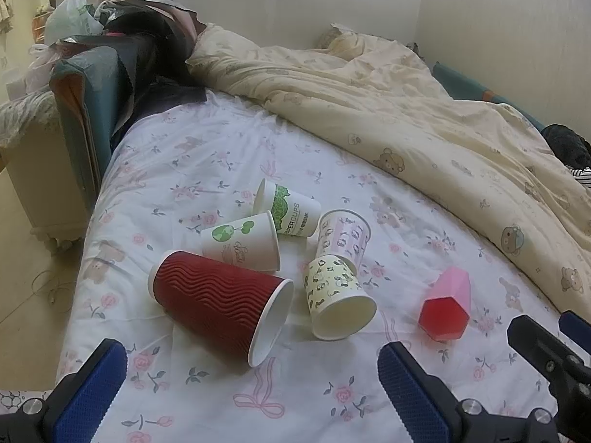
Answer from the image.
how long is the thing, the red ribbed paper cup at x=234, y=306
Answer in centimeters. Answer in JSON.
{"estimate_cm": 14.0}
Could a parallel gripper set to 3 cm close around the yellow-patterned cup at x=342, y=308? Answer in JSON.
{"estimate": false}
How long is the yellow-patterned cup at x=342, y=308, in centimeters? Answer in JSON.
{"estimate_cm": 8.8}
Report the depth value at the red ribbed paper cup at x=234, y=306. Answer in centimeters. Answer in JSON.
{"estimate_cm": 24.0}
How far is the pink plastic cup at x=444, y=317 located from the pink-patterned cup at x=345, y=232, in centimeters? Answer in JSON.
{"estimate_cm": 16.0}
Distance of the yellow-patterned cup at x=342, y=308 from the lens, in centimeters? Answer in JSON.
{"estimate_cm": 27.5}
